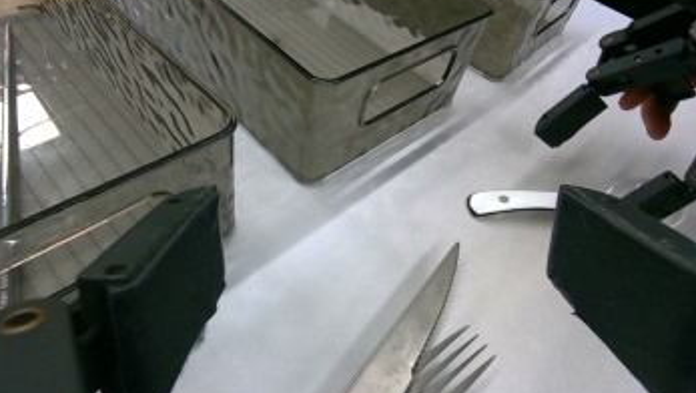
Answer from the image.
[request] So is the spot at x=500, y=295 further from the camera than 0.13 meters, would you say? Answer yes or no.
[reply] yes
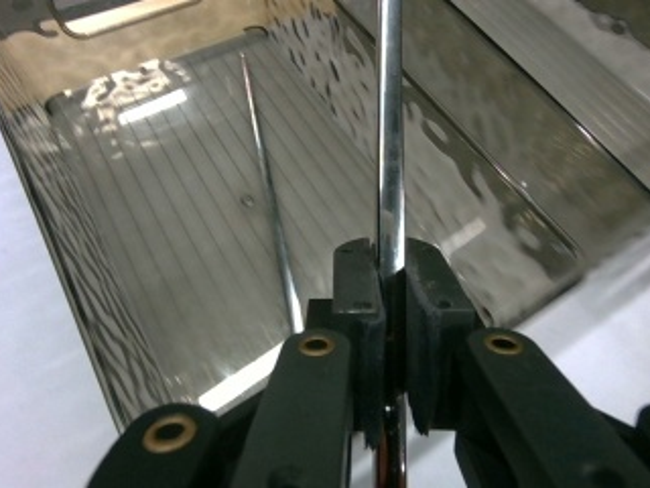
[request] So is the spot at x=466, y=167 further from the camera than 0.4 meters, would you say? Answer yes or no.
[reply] no
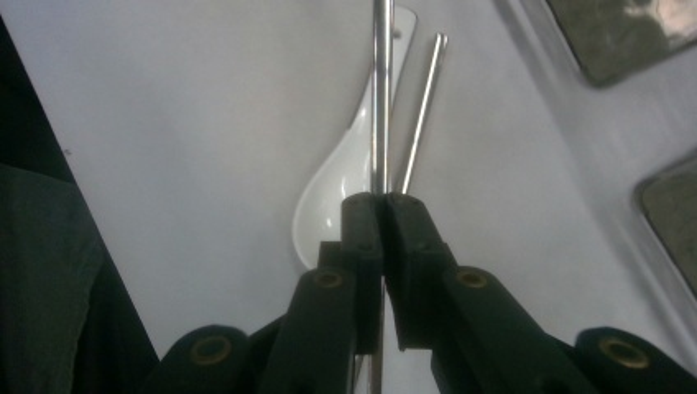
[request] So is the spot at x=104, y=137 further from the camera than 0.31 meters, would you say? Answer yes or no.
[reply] no
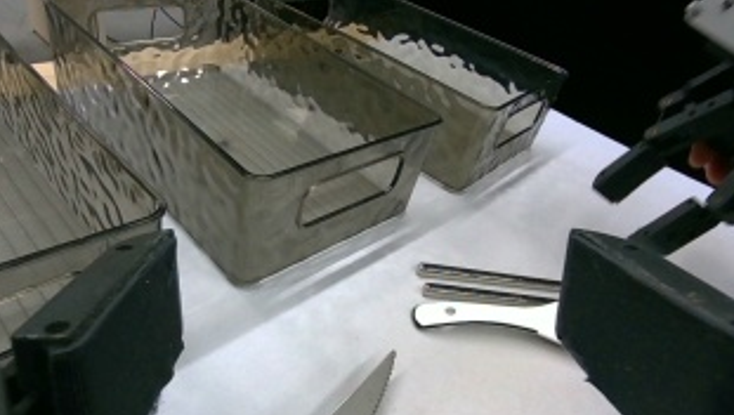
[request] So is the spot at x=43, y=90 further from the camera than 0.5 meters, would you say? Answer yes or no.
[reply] no
